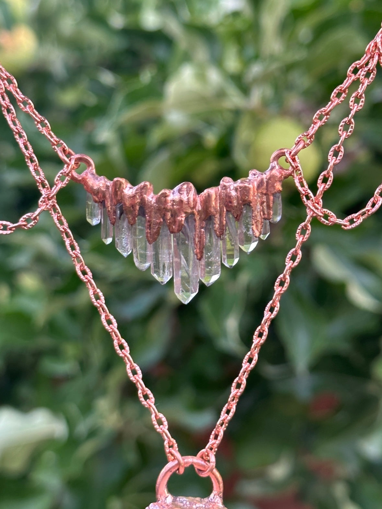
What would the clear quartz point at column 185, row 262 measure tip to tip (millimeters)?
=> 20
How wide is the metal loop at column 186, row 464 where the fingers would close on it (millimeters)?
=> 15
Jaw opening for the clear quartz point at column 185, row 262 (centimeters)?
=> 0.6
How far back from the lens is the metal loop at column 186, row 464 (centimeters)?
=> 20.6
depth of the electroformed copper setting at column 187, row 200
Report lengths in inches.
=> 7.9
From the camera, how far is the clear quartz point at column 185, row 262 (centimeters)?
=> 21.0
